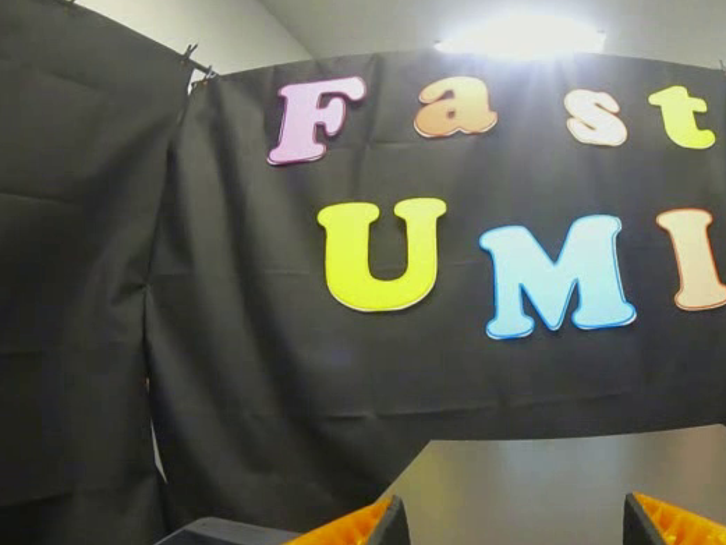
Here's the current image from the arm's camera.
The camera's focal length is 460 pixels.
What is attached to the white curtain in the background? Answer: The curtain is black; colourful letters are attached.
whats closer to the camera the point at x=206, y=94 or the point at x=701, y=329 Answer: The point at x=701, y=329
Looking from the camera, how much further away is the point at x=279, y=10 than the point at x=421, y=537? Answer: 216.5 centimetres
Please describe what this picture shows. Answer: The picture shows colourful letters spelling "Fast UMI" on a black cloth backdrop, with a flat grey surface and two orange and black gripper fingers in the foreground and a bright light above.
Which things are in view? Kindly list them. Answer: Black cloth, colourful letters, a bright ceiling light, a grey surface, orange gripper fingers.
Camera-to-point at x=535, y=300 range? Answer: 99.1 centimetres
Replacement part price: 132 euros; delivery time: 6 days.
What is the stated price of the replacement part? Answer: 132 euros
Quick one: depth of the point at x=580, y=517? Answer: 25.5 centimetres
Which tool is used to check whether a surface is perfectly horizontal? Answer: A spirit level.
